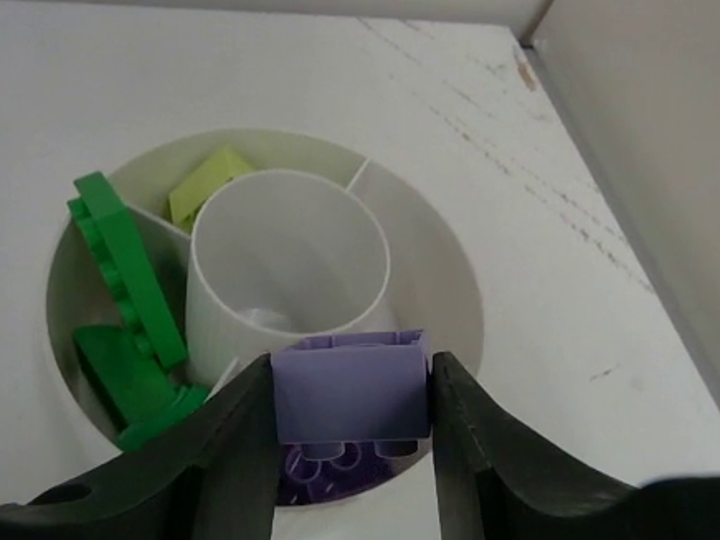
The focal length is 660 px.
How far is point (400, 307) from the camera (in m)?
0.282
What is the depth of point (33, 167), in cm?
32.8
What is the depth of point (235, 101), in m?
0.390
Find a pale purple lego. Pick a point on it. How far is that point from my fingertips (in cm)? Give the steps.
Where the fingertips would meet: at (358, 368), depth ≈ 14.9 cm
Pale purple lego: at (347, 387), depth ≈ 13.2 cm
Forward = object depth - fingertip depth = 13.2 - 14.9 = -1.7 cm
Right of the fingertips ≈ -0.2 cm
Down from the fingertips ≈ 0.2 cm
Straight-line distance = √(forward² + right² + down²) = √((-1.7)² + (-0.2)² + 0.2²) = 1.7 cm
